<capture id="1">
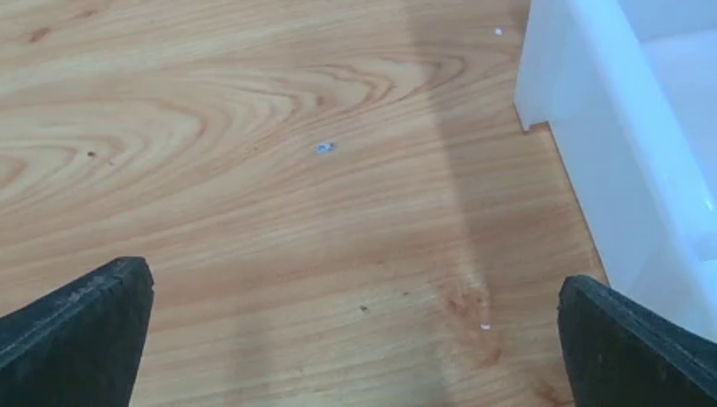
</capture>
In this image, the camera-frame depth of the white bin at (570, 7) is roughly 18.2 centimetres.
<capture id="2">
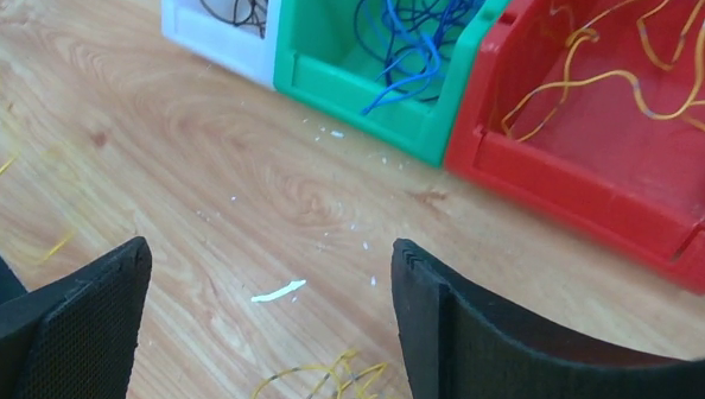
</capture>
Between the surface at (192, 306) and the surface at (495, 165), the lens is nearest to the surface at (495, 165).
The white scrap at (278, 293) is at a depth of 29.2 centimetres.
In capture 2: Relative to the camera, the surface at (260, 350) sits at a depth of 28.0 centimetres.
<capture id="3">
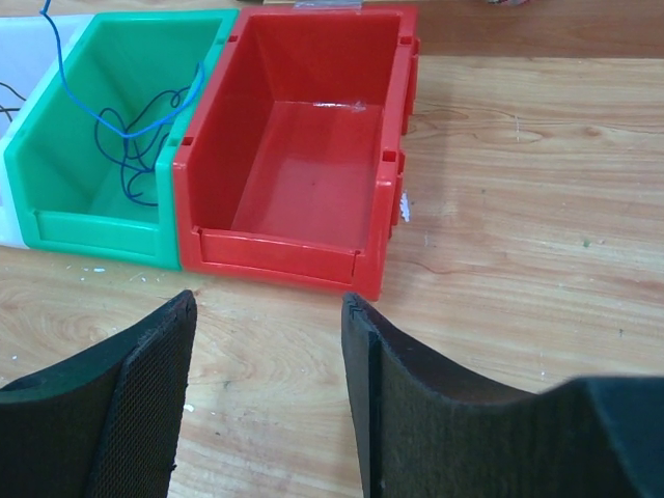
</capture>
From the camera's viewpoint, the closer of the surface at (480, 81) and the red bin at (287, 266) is the red bin at (287, 266).
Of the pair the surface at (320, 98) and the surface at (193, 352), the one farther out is the surface at (320, 98).
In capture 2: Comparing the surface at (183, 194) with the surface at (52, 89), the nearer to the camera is the surface at (183, 194).
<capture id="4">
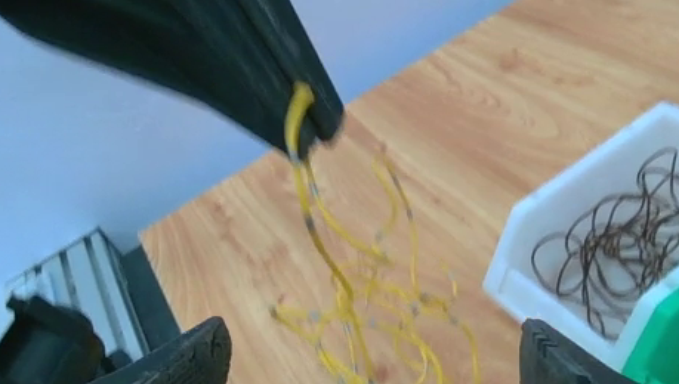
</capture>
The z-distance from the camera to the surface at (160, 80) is 15.5 centimetres.
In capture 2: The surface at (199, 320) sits 29.7 centimetres from the camera.
